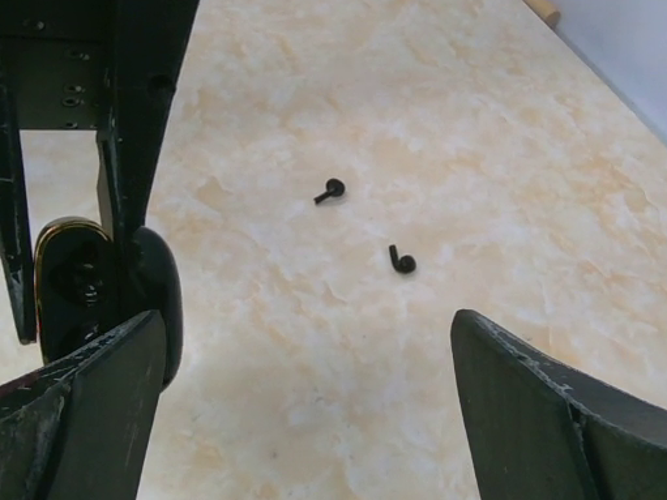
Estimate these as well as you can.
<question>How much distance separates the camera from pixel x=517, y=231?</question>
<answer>Pixel x=517, y=231 sits about 51.1cm away.</answer>
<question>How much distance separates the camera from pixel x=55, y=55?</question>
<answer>Pixel x=55, y=55 sits about 16.9cm away.</answer>
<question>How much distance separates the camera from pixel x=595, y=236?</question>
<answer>Pixel x=595, y=236 sits about 51.5cm away.</answer>
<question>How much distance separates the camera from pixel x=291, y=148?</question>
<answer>Pixel x=291, y=148 sits about 54.8cm away.</answer>
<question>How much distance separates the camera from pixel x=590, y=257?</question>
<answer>Pixel x=590, y=257 sits about 50.1cm away.</answer>
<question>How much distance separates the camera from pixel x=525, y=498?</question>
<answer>Pixel x=525, y=498 sits about 9.9cm away.</answer>
